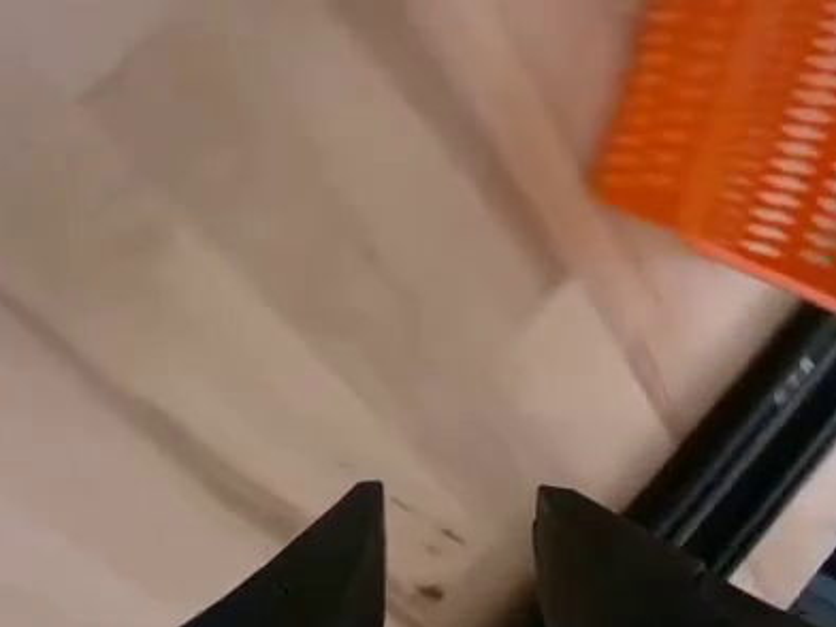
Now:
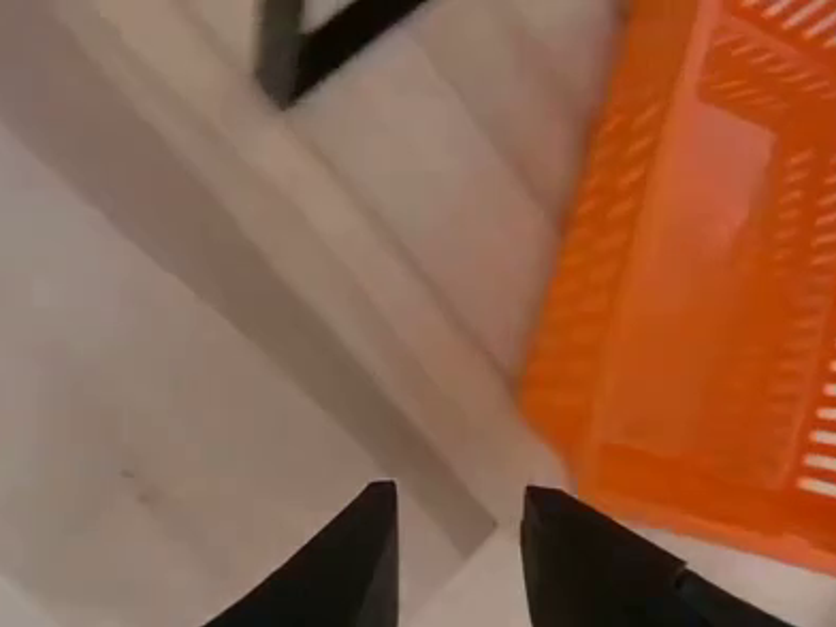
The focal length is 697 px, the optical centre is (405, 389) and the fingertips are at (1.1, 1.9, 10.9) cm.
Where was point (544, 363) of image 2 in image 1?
[628, 157]
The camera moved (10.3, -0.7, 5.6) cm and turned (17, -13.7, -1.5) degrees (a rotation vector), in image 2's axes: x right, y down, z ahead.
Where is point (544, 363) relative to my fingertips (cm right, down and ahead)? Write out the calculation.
Same point in image 1: (628, 157)
Lens distortion: small
Without the rotation = (628, 157) rotated by (-17, 13.7, 1.5) degrees = (817, 368)
Parallax in x = 817 - 544 = 273 px
Pixels from centre = 817 - 405 = 412 px
Depth = (focal length · move right - pixels from centre · move ahead) / parallax = (697 · 10.3 - 412 · 5.6) / 273 = (7179.1 - 2307.2) / 273 = 4871.9 / 273 = 17.8 cm
Right of the camera = (x - centre x) · depth / focal length = (544 - 405) · 17.8 / 697 = 3.5 cm
Down from the camera = (y - centre y) · depth / focal length = (363 - 389) · 17.8 / 697 = -0.7 cm
Offset = (right, down, depth) - fingertips = (3.5, -0.7, 17.8) - (1.1, 1.9, 10.9) = (2.4, -2.6, 6.9) cm
Is that point where the fingertips would close? no
